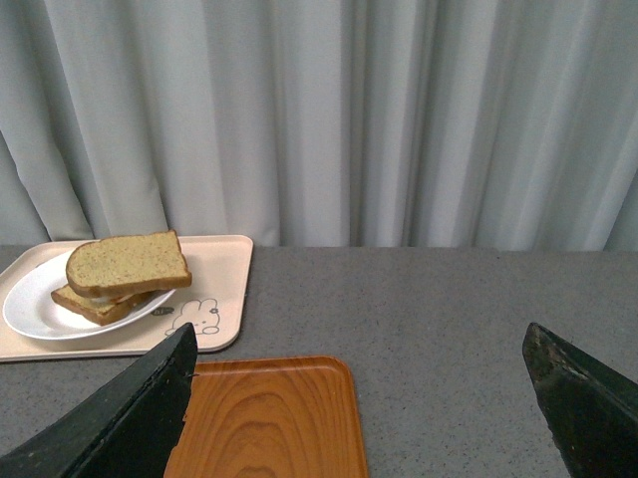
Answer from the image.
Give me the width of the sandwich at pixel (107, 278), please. About 0.100m
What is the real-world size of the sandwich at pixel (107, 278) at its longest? About 0.175m
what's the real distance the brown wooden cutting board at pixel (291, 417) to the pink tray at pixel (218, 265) About 0.311m
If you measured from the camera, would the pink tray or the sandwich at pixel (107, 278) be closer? The sandwich
